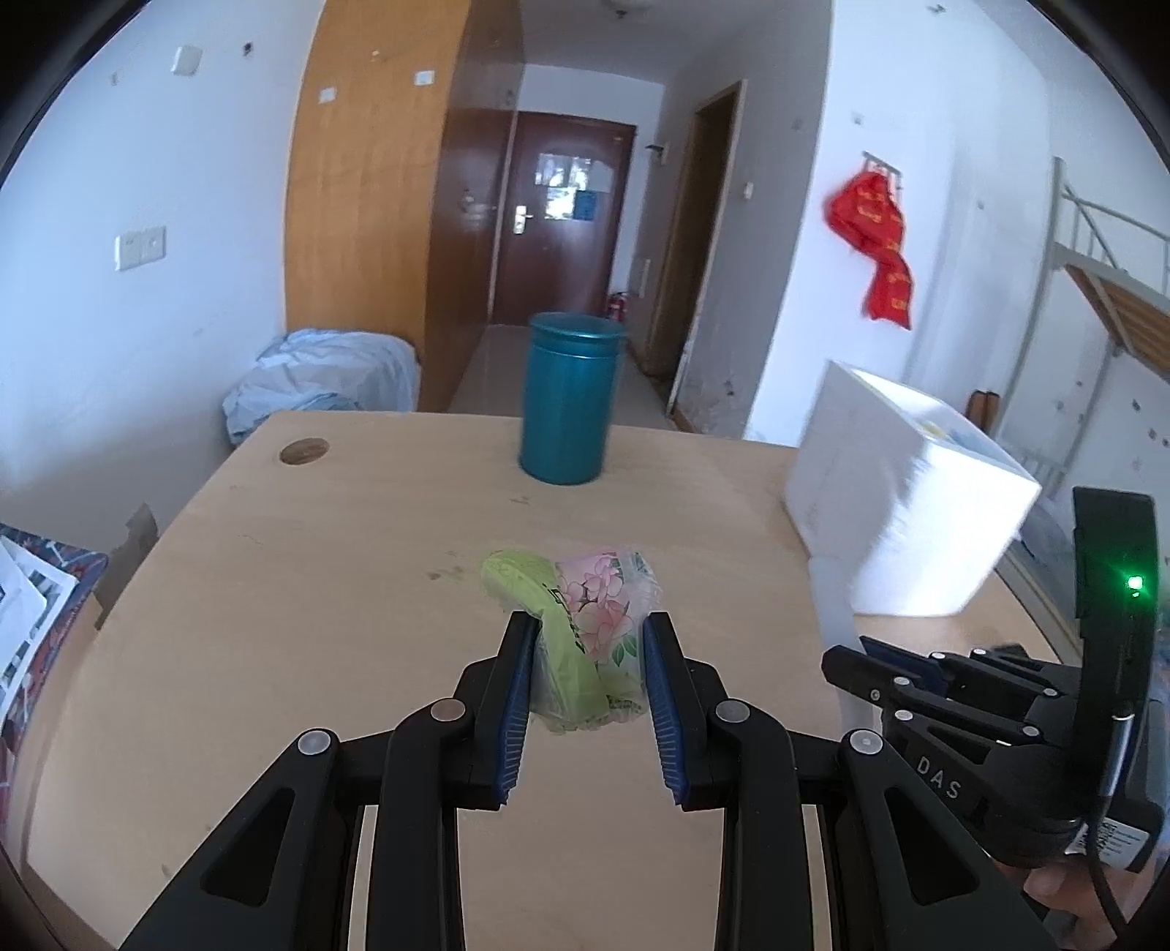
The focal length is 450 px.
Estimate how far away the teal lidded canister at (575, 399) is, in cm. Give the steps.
Real size ~ 8.0 cm
Edges: (522, 395), (613, 403)
Size in the image = sqrt((613 - 522)**2 + (403 - 395)**2) = 91 px
Depth = focal length * real size / size in the image = 450 * 8.0 / 91 = 39.6 cm
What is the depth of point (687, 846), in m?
0.169
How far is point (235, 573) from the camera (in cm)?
25.4
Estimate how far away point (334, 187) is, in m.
1.051
